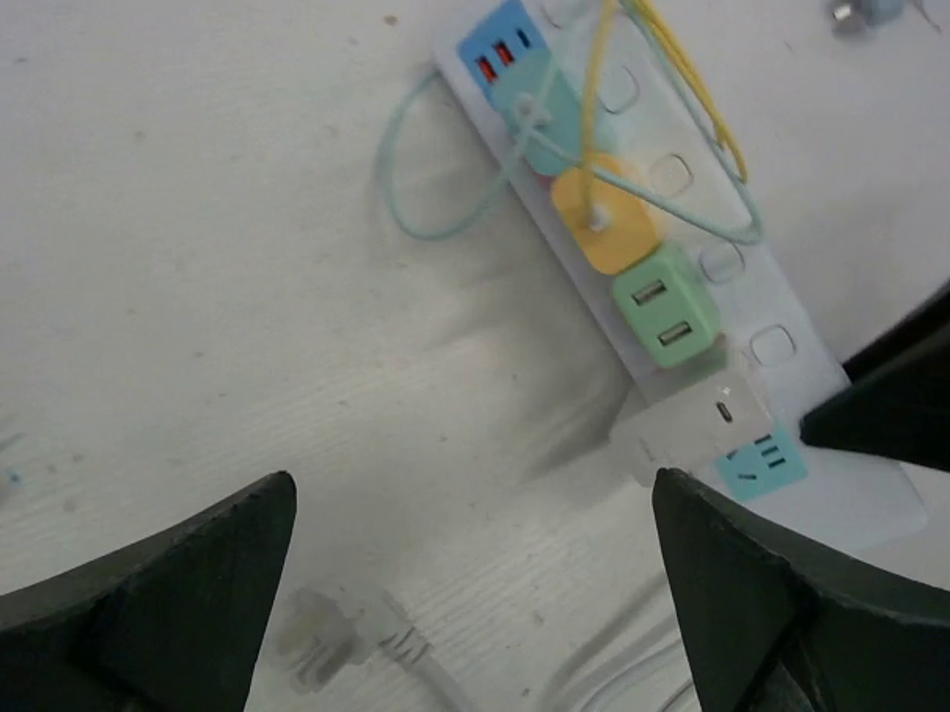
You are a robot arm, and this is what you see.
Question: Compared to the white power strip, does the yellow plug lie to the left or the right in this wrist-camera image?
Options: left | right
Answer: left

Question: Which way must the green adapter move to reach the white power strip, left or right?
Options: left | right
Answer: right

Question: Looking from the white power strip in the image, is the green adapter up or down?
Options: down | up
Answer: up

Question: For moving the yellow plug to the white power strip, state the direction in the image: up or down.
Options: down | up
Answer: down

